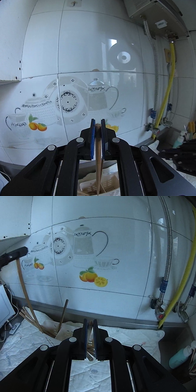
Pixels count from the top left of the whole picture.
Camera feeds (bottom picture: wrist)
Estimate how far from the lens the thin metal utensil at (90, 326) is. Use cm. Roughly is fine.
That's 12 centimetres.
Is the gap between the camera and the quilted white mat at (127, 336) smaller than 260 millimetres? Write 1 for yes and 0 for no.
0
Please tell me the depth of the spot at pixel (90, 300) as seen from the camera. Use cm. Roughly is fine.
Around 36 centimetres.
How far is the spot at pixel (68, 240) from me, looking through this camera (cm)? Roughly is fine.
Depth: 26 centimetres.
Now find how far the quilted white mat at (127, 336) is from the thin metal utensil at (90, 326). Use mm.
Best guess: 304 millimetres.
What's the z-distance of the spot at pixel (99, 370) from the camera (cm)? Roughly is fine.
That's 26 centimetres.
